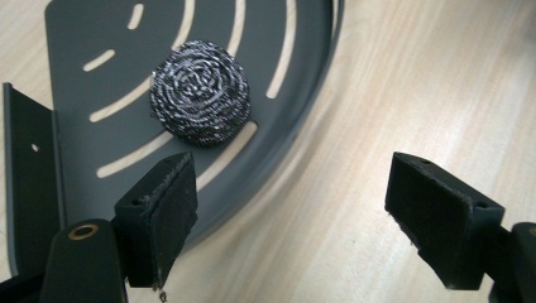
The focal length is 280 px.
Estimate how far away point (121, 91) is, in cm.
19.6
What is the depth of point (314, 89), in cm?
19.8
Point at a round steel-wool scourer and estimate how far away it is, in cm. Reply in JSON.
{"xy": [200, 89], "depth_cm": 15.1}
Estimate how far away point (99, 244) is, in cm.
5.9
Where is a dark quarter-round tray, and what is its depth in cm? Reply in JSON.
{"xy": [95, 29], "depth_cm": 21.1}
